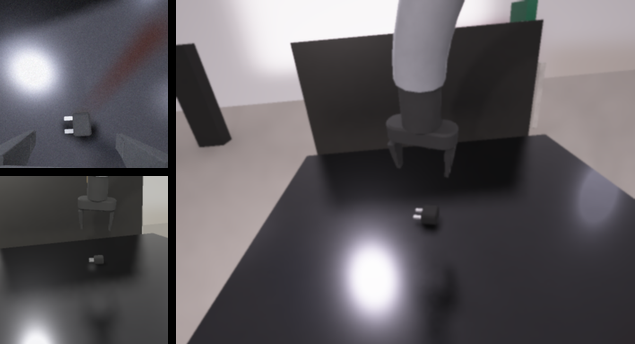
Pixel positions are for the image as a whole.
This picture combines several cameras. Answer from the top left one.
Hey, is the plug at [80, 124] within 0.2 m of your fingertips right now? yes
